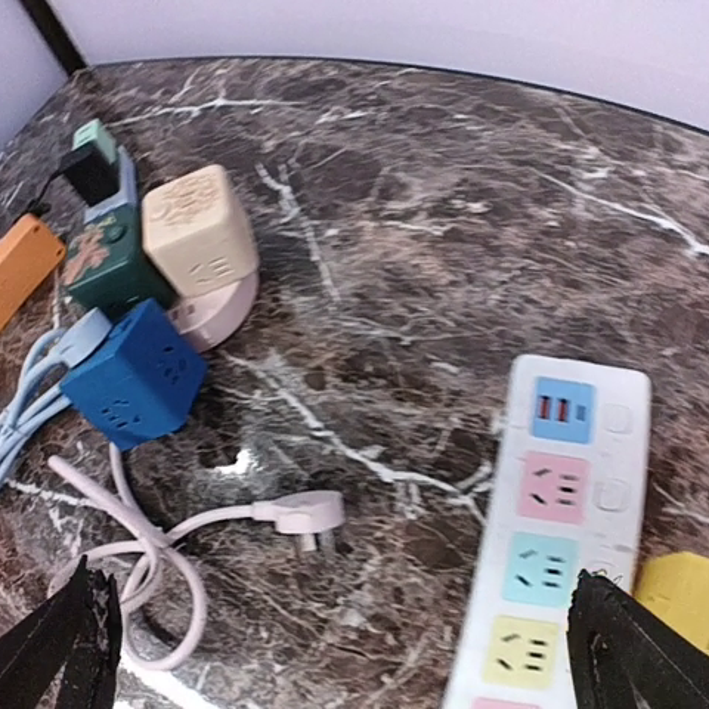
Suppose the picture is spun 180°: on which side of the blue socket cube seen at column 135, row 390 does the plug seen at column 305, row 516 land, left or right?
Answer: Left
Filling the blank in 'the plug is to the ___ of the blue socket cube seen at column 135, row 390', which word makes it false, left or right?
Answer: Left
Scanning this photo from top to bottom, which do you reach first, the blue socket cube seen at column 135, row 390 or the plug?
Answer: The blue socket cube
